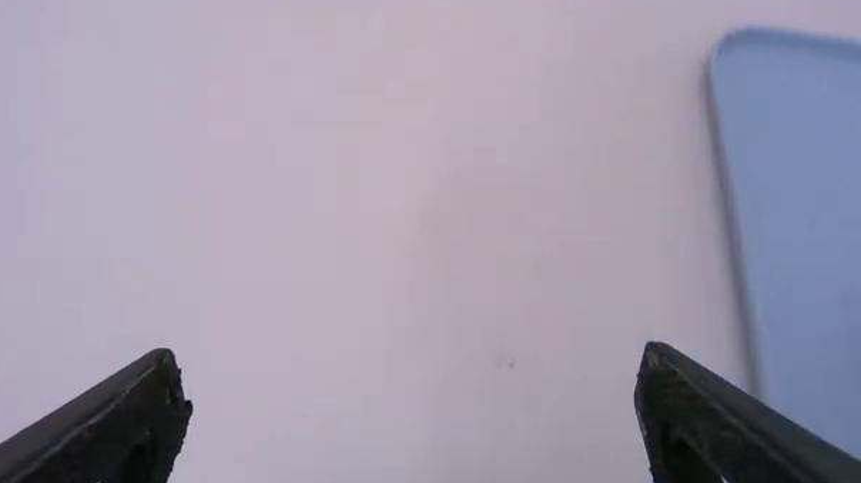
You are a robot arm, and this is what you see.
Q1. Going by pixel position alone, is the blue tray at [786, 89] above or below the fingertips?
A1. In the frame, the blue tray at [786, 89] is above the fingertips.

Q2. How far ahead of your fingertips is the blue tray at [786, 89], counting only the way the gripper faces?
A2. 8.7 inches forward.

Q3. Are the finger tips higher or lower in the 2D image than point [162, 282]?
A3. The finger tips are lower in the 2D image.

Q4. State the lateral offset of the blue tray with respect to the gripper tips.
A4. Close to 8.0 inches to the right.

